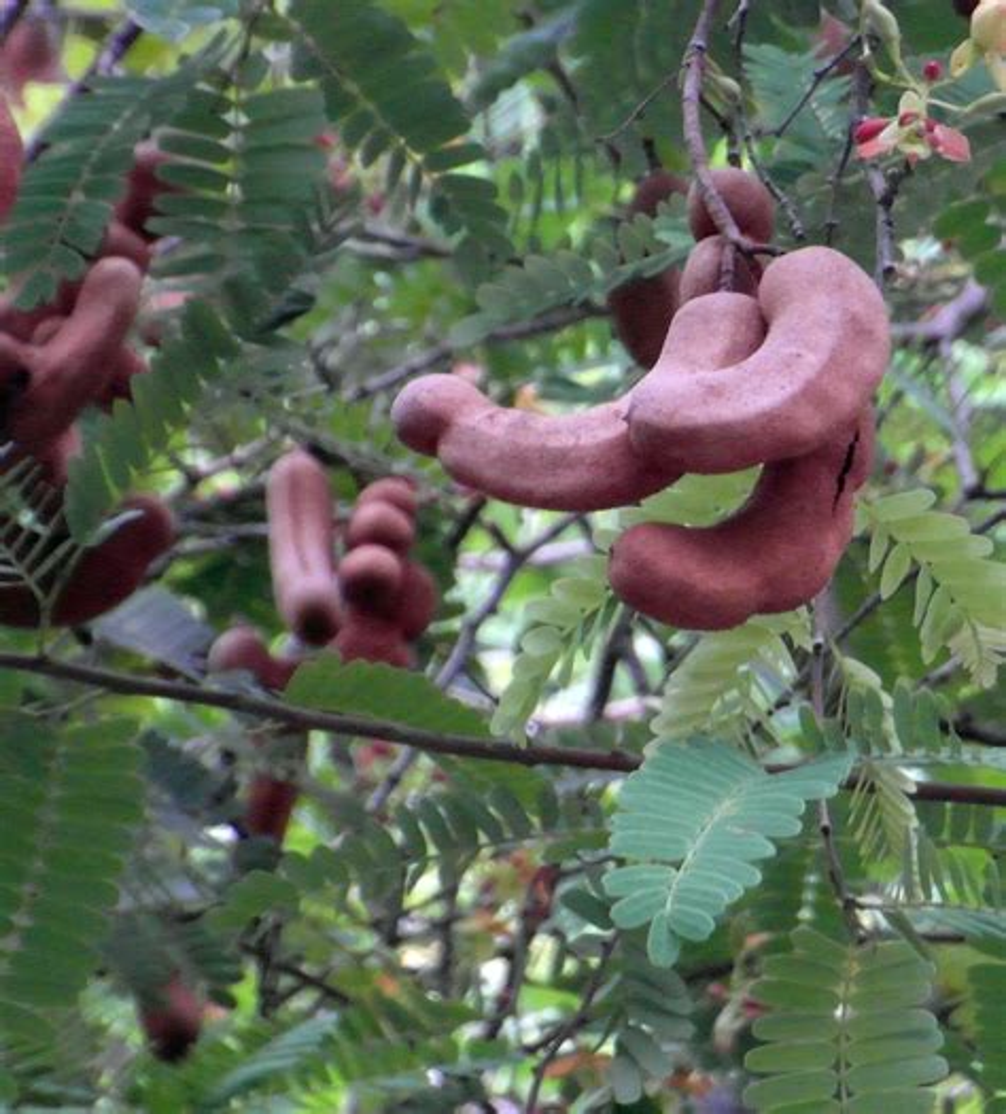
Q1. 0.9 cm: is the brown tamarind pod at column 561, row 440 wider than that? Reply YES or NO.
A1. YES

